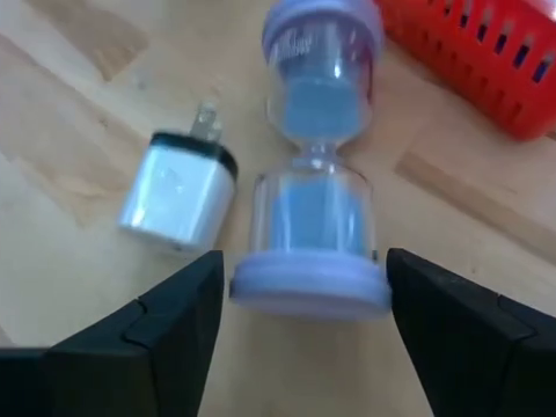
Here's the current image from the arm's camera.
(1) Is the white plug at pixel 175,190 more or less of a hazard to an arm working on the left side of the view than to one on the right?
Solution: more
(2) If the lavender hourglass at pixel 313,198 is pushed straight away from the white plug at pixel 175,190, which way does the lavender hourglass at pixel 313,198 slide in the image, left or right?
Solution: right
